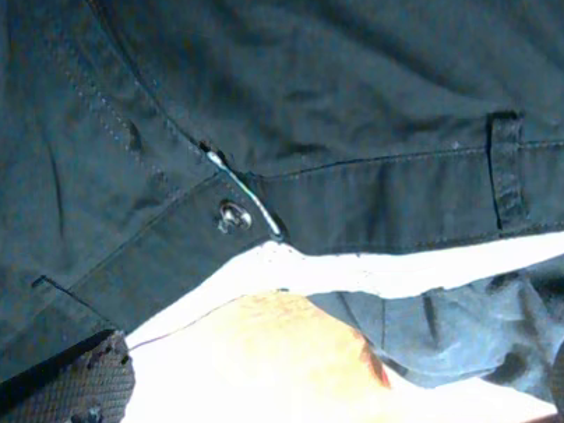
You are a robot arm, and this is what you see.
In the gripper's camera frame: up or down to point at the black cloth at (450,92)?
up

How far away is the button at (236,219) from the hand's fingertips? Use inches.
5.0 in

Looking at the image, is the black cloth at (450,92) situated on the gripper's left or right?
right

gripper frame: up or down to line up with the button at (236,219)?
down

